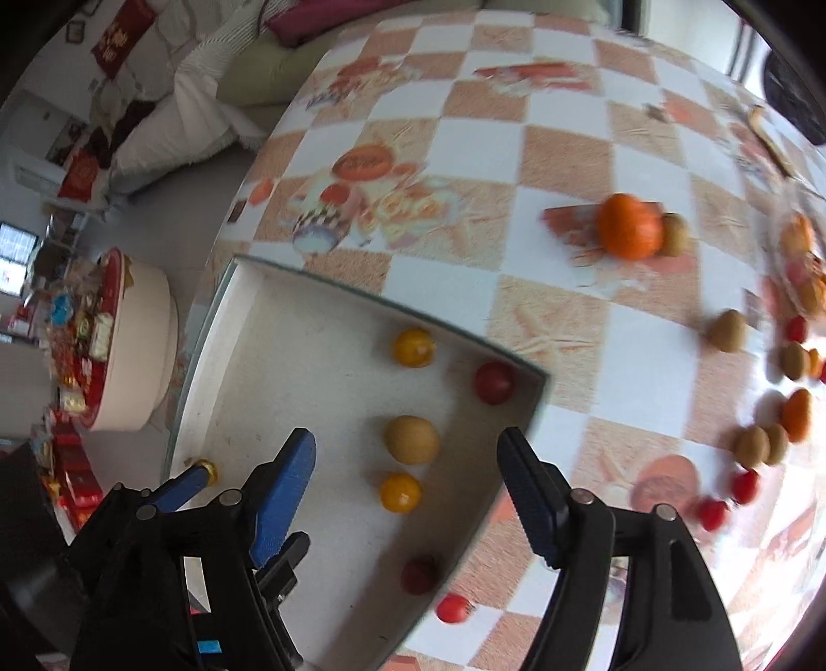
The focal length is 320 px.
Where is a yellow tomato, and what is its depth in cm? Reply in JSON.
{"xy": [400, 492], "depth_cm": 14.5}
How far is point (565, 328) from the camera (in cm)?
15.3
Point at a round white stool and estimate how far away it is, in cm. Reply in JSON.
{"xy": [140, 351], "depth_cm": 83.9}
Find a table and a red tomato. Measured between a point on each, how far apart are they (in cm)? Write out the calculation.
Table: at (558, 150), depth ≈ 16.5 cm
Red tomato: at (494, 382), depth ≈ 14.2 cm
Offset across the image ≈ 16.3 cm
Depth offset = 16.5 − 14.2 = 2.3 cm
Total distance = √(offset across the image² + depth offset²) = √(16.3² + 2.3²) = 16.5 cm
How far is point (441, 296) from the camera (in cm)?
17.6
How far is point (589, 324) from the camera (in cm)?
14.9
